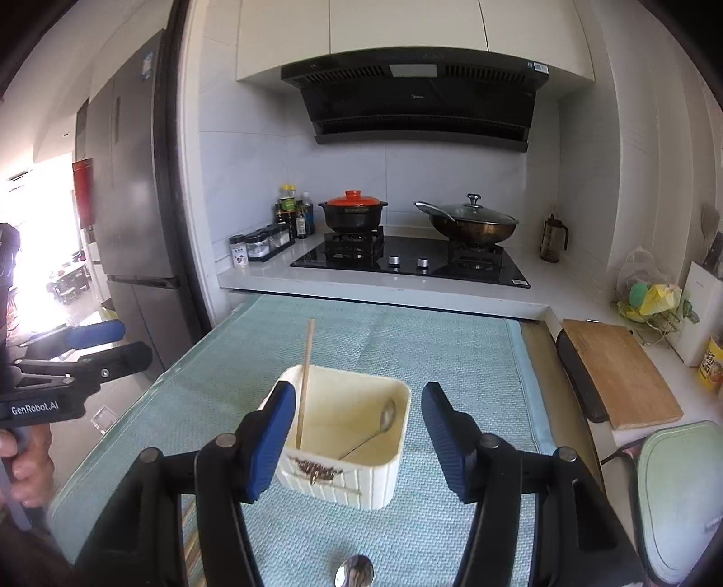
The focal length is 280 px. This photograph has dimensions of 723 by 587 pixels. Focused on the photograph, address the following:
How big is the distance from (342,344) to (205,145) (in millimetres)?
764

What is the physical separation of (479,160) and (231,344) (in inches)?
44.39

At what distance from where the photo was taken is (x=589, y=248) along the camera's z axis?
673 millimetres

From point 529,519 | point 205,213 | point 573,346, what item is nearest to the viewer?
point 529,519

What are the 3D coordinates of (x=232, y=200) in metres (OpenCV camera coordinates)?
(-0.452, -0.405, 0.874)

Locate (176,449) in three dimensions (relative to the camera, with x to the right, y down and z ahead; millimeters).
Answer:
(-297, 226, 346)

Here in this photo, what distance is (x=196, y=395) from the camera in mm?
459

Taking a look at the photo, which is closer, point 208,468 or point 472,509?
point 208,468

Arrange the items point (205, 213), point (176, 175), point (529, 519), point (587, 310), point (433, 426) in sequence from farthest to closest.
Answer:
1. point (205, 213)
2. point (176, 175)
3. point (587, 310)
4. point (529, 519)
5. point (433, 426)

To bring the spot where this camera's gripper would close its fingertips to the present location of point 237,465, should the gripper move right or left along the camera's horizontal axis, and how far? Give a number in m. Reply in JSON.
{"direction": "left", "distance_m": 0.035}

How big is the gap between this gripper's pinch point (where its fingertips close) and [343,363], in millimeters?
426

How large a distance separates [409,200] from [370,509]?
3.736ft

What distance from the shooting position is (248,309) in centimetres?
75.3

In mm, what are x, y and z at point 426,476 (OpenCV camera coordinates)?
(95, 223, 323)

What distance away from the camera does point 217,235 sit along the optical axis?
83.6cm

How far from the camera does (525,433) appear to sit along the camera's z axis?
1.181 ft

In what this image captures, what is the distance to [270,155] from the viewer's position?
1.037 meters

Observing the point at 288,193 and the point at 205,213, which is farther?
the point at 288,193

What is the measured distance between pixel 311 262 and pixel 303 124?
2.415ft

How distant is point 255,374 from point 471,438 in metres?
0.511

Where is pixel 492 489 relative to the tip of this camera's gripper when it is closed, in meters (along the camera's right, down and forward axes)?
(0.034, 0.009, -0.075)

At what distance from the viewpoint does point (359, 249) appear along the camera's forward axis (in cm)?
94.7

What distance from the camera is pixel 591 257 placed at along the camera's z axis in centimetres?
65.9

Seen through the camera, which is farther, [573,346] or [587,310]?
[587,310]

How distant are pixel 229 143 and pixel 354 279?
0.683 m

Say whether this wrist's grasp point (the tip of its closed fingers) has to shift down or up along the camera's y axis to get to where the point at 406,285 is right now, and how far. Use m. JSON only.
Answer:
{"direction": "up", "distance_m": 0.109}

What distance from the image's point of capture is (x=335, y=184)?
117.1cm
